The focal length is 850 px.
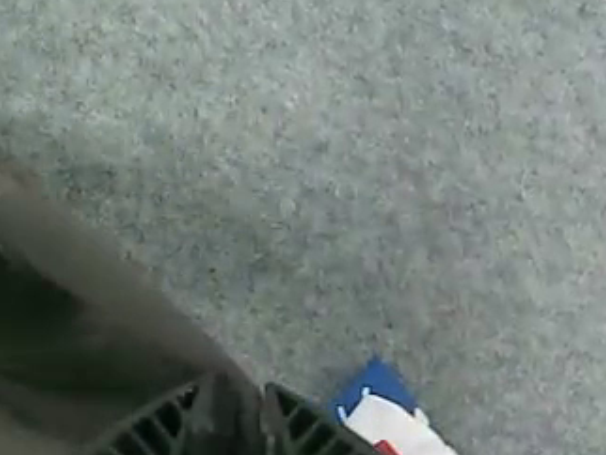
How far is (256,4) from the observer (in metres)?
0.382

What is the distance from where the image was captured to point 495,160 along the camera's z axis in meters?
0.419

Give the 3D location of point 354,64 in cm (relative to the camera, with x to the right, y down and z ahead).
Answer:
(2.4, -7.5, 39.7)

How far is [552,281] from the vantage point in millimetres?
418

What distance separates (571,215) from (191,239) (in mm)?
200

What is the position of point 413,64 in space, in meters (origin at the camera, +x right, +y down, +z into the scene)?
(0.053, -0.078, 0.410)

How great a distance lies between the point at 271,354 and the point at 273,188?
7.1 cm

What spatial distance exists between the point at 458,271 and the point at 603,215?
0.315 feet

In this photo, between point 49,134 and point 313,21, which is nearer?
point 49,134

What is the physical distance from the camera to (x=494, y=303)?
0.402m

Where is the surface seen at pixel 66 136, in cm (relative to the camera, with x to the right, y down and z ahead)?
(-9.3, -3.6, 33.6)

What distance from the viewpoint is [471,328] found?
1.293 ft

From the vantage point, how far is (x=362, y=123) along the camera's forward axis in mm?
392

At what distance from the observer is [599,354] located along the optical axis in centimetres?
42.1

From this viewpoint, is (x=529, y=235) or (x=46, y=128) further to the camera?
(x=529, y=235)

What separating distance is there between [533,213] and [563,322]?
0.183 ft

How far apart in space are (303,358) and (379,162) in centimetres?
9.8

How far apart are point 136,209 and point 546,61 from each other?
0.233 meters

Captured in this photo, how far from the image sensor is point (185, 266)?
13.57 inches

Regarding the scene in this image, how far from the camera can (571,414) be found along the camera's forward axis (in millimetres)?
407

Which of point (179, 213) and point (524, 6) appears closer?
point (179, 213)
